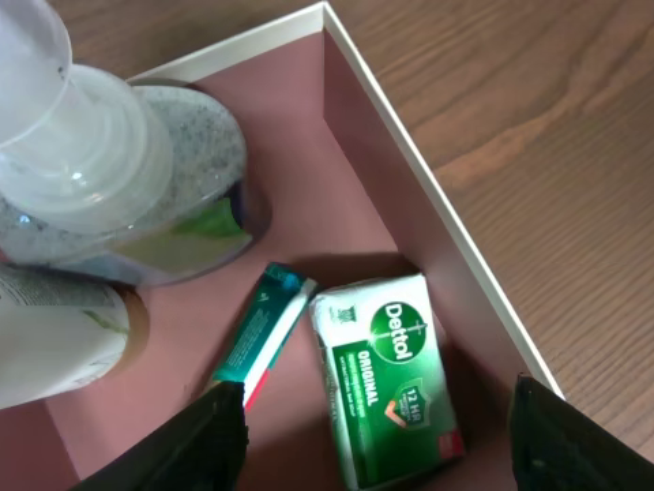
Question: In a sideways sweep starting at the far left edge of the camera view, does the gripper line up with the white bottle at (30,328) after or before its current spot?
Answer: Before.

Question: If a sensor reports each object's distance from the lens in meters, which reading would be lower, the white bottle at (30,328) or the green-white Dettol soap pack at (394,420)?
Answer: The white bottle.

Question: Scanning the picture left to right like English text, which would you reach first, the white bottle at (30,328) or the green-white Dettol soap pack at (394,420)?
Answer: The white bottle.

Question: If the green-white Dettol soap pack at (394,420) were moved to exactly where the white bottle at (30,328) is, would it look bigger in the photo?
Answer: Yes.

